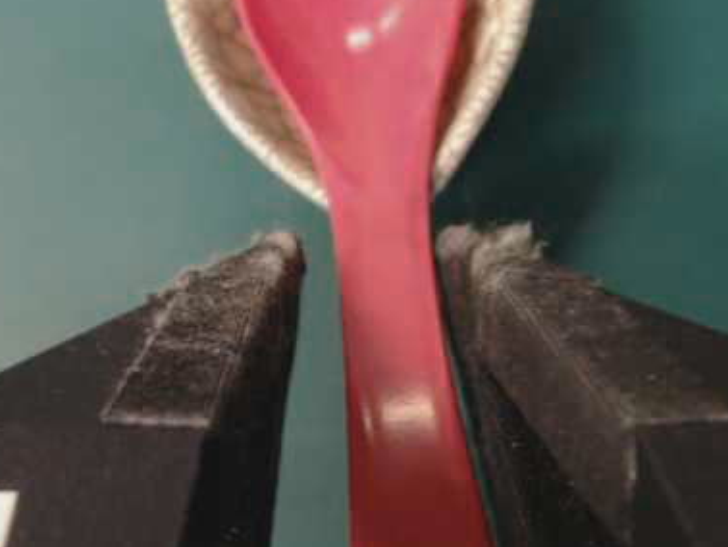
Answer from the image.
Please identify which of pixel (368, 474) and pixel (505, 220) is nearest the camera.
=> Pixel (368, 474) sits closer.
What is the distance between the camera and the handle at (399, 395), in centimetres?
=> Close to 16.8 centimeters.
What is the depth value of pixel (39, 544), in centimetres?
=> Looks like 8.2 centimeters.
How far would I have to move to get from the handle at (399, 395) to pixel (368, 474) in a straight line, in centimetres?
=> My estimate is 1.1 centimeters.
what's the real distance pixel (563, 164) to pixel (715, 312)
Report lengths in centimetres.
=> About 3.5 centimeters apart.
